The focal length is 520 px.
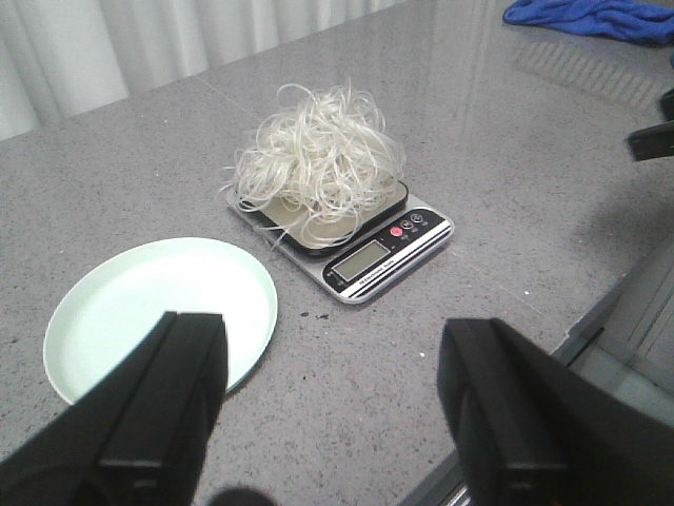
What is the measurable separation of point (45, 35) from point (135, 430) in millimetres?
728

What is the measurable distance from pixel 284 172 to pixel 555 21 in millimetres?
673

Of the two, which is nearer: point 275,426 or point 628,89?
point 275,426

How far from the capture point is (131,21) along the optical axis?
723 millimetres

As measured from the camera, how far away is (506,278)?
0.47 metres

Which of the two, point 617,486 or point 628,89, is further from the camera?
point 628,89

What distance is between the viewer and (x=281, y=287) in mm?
470

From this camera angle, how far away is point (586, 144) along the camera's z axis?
63.2cm

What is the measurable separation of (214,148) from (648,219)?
492mm

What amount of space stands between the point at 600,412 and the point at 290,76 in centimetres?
76.3

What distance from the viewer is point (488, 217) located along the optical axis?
0.54m

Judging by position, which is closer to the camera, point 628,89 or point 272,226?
point 272,226

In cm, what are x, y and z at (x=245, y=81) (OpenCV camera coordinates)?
(-13.8, -22.2, 77.6)

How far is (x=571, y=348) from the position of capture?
17.43 inches

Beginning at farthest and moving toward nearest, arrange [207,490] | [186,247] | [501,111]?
1. [501,111]
2. [186,247]
3. [207,490]

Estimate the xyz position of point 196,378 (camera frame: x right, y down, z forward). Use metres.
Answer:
(-0.024, 0.026, 0.089)

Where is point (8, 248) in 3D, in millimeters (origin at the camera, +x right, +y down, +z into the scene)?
(-327, 18, 517)

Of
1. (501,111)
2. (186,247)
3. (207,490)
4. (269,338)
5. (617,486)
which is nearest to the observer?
(617,486)

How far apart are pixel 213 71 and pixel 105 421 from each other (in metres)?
0.79

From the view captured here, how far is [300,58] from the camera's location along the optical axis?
0.83m

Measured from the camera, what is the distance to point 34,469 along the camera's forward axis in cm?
6.7

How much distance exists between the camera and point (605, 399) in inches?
3.10

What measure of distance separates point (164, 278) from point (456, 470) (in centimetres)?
29.3
